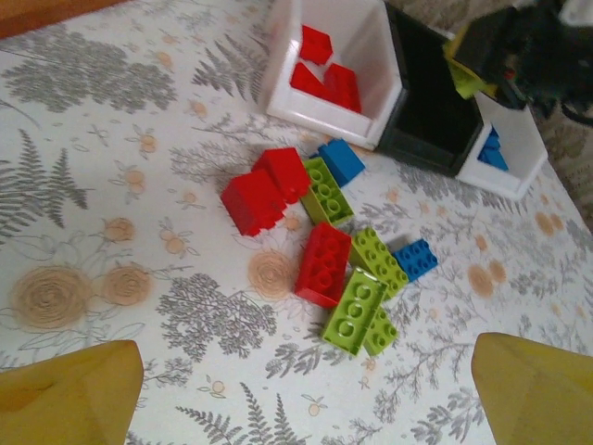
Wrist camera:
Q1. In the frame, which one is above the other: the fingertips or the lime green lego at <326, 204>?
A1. The lime green lego at <326, 204> appears above the fingertips in the frame.

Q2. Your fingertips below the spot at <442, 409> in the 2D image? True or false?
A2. False.

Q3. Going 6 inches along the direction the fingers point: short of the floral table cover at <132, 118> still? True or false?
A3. true

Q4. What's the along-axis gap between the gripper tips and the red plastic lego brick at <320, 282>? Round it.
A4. 17 centimeters.

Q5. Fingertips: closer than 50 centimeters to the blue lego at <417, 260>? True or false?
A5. true

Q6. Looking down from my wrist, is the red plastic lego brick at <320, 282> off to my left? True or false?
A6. false

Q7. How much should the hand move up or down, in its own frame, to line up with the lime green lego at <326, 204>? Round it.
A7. Move 5 centimeters down.

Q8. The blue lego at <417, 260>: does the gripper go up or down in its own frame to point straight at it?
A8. Shift down.

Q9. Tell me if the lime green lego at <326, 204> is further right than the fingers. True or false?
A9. true

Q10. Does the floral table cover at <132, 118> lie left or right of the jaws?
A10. The answer is left.

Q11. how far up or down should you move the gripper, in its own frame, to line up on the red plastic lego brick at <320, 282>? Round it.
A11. Shift 9 centimeters down.

